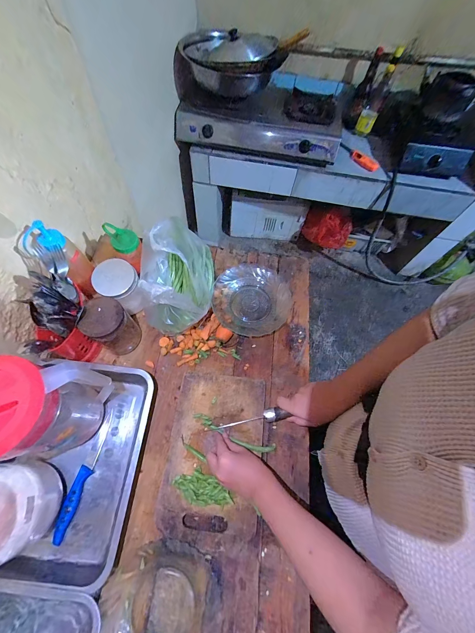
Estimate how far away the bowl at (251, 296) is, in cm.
63.2
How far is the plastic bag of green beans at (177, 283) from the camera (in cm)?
59.2
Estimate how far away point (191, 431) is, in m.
0.49
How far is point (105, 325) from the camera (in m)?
0.50
